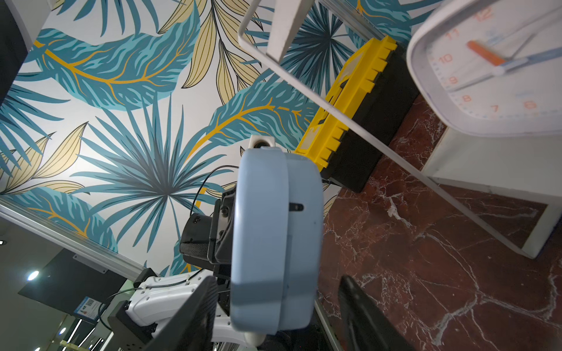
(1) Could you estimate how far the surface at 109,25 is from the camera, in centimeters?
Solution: 54.8 cm
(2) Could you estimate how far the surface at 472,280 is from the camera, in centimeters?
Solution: 24.4 cm
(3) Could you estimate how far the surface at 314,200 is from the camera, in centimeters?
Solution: 8.7 cm
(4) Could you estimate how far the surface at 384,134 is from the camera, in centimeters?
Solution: 51.2 cm
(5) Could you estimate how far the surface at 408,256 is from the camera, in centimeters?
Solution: 33.1 cm
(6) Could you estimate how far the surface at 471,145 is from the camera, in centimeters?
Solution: 15.9 cm
